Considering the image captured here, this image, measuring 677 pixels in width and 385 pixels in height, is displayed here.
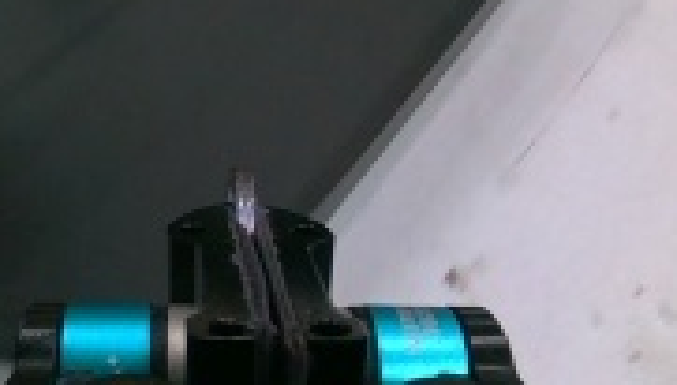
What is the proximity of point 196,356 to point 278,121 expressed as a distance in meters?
0.172

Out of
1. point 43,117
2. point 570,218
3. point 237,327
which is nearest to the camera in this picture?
point 237,327

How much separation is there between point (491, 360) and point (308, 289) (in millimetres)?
20

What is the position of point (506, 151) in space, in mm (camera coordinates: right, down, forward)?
(49, -12, 263)

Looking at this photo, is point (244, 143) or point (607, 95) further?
point (607, 95)

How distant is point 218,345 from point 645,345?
182 mm

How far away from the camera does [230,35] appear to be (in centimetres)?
26.4

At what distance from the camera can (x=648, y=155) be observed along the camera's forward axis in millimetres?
275

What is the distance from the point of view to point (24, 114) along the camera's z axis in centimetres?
22.9

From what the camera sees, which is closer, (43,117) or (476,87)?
(43,117)

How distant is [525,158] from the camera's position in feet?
0.865

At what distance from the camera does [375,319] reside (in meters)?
0.091

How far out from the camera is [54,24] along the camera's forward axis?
250 millimetres

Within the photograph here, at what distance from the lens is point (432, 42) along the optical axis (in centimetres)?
28.0

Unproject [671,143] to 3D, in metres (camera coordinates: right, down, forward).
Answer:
(0.100, -0.014, 0.280)

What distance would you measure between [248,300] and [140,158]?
0.491ft

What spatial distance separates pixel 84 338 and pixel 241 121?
0.166 metres

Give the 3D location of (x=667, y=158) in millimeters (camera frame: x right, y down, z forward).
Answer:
(98, -10, 276)

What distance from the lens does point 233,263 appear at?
96mm

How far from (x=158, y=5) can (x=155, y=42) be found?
16 mm

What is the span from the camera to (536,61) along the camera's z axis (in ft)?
0.943

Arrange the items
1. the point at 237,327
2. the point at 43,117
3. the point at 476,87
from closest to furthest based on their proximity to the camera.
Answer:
the point at 237,327
the point at 43,117
the point at 476,87
